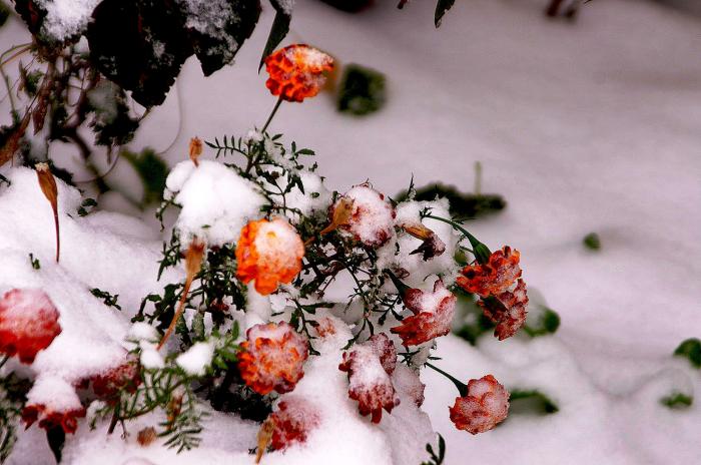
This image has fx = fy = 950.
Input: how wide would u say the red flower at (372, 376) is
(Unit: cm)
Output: 3.1
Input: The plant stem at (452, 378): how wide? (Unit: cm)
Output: 0.3
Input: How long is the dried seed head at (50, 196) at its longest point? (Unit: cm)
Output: 5.5
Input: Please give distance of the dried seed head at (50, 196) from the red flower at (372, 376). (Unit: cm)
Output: 21.1
